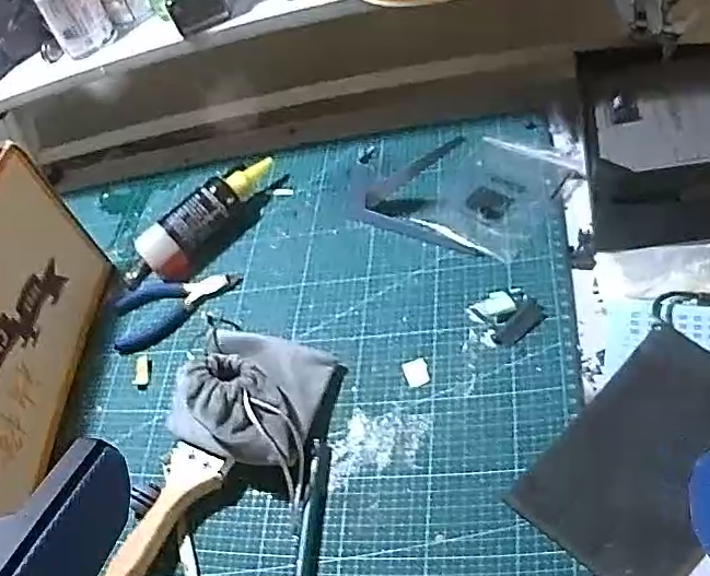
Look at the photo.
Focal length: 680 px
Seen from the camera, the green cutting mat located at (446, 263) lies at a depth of 0.470m.
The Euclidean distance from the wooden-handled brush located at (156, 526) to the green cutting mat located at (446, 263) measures 0.263m.
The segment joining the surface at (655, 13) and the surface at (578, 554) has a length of 0.343m.
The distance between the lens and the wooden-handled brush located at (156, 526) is 0.388m.
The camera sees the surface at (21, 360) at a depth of 0.455m.
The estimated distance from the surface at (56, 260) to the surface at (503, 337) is 0.349m.
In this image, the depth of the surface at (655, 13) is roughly 0.392m.
